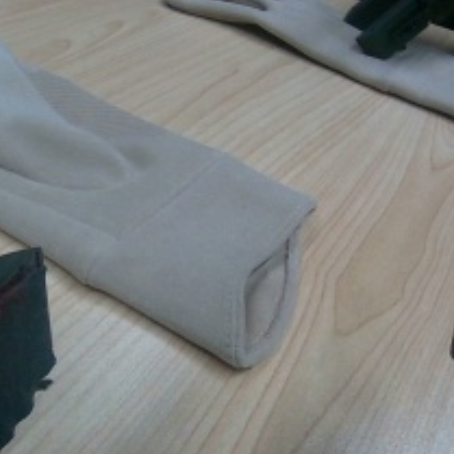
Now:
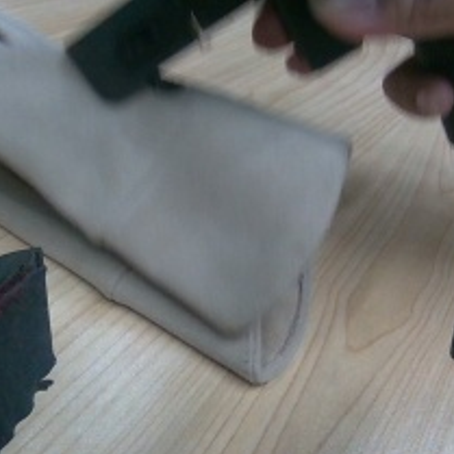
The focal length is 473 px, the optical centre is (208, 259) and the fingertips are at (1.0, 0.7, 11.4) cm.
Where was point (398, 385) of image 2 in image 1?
[389, 369]
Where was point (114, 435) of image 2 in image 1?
[88, 428]
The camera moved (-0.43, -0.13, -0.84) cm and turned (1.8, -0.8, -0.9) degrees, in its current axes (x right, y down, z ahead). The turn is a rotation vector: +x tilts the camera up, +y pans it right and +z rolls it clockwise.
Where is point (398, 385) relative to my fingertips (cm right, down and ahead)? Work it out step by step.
In image 1: (389, 369)
Lens distortion: small
With the camera's turn undone = (389, 369) rotated by (-1.8, 0.8, 0.9) degrees = (396, 388)
Disparity in y = 388 - 385 = 3 px, too small to triangulate
Depth by eye ~ 15.3 cm
Right of the camera = (x - centre x) * depth / focal length = (398 - 208) * 15.3 / 473 = 6.1 cm
Down from the camera = (y - centre y) * depth / focal length = (385 - 259) * 15.3 / 473 = 4.1 cm
From the fingertips = (right, down, depth) - fingertips = (6.1, 4.1, 15.3) - (1.0, 0.7, 11.4) = (5.1, 3.4, 3.9) cm
Between the fingers? no
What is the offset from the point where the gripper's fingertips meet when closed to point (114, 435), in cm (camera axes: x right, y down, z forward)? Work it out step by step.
In image 1: (88, 428)
Lens distortion: small
With the camera's turn undone = (88, 428) rotated by (-1.8, 0.8, 0.9) degrees = (91, 442)
Disparity in x = 91 - 114 = -23 px
Pixels from centre = 91 - 208 = -117 px
Depth = (focal length * move right - pixels from centre * move ahead) / disparity = (473 * (-0.43) - (-117) * (-0.84)) / (-23) = (-203.39 - 98.28) / (-23) = -301.67 / (-23) = 13.1 cm
Right of the camera = (x - centre x) * depth / focal length = (114 - 208) * 13.1 / 473 = -2.6 cm
Down from the camera = (y - centre y) * depth / focal length = (435 - 259) * 13.1 / 473 = 4.9 cm
From the fingertips = (right, down, depth) - fingertips = (-2.6, 4.9, 13.1) - (1.0, 0.7, 11.4) = (-3.6, 4.2, 1.7) cm
Between the fingers? no
